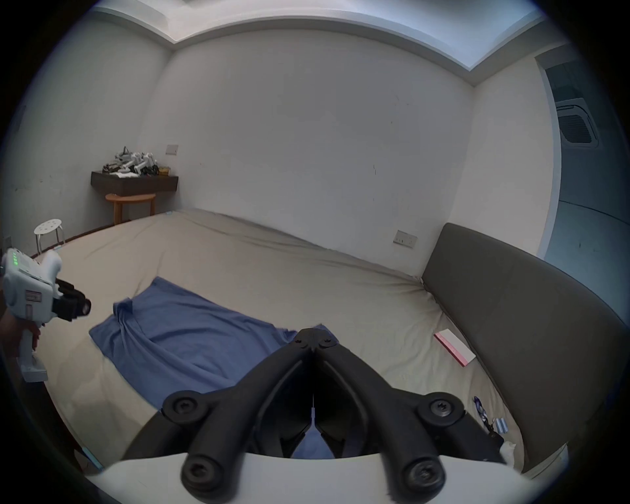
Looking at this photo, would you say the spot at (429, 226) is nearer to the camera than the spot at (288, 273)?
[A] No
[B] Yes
A
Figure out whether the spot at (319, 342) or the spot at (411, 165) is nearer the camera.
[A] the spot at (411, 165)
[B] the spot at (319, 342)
B
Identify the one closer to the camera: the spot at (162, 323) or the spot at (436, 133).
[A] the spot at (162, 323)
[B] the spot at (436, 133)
A
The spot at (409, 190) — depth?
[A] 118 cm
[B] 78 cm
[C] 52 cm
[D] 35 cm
A
